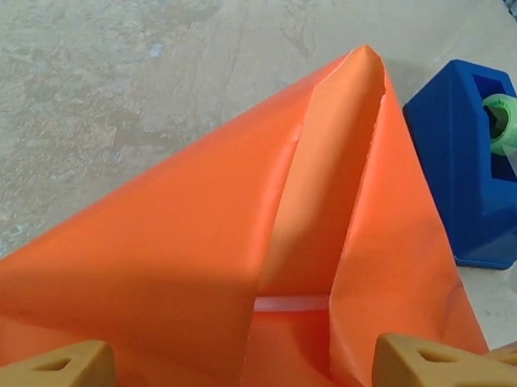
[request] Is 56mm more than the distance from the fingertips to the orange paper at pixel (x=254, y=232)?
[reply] Yes.
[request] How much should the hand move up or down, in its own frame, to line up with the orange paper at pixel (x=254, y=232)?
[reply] Up: 24mm.
